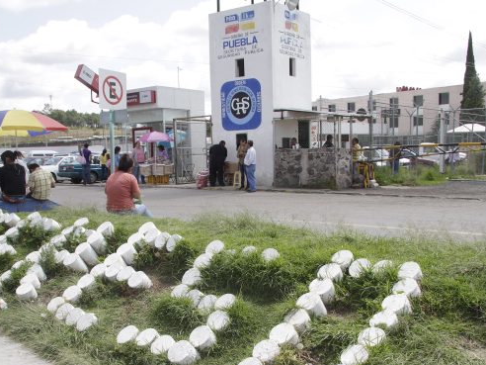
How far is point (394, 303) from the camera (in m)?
3.846
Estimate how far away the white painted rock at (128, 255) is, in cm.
600.8
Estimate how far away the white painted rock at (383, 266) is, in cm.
437.5
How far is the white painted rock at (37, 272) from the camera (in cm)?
628.9
